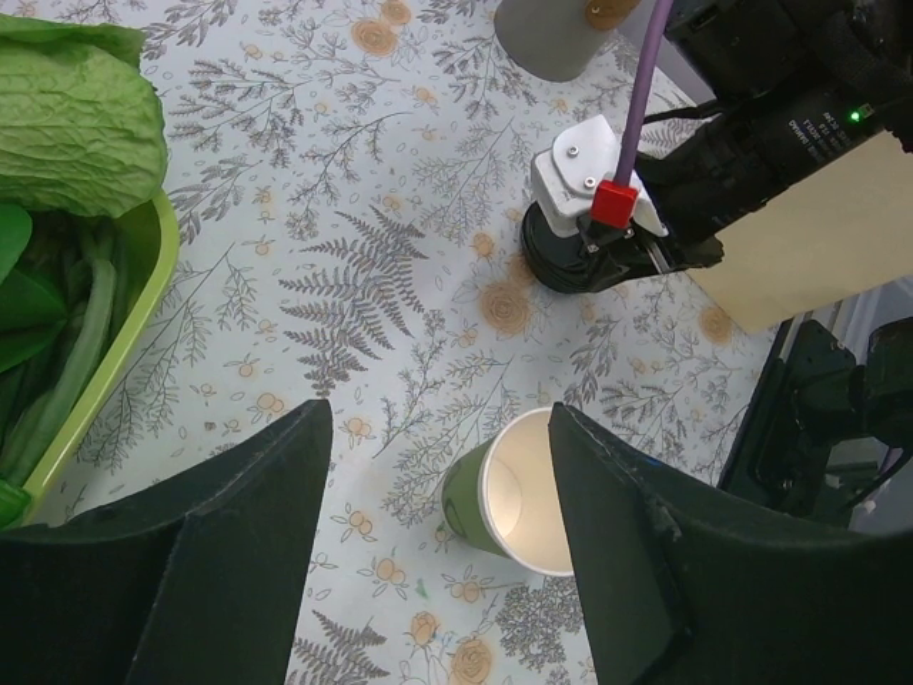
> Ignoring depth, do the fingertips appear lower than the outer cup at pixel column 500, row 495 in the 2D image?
No
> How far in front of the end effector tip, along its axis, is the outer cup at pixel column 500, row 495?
9.1 centimeters
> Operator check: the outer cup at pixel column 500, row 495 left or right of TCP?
Right
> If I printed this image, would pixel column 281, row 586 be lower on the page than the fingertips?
Yes
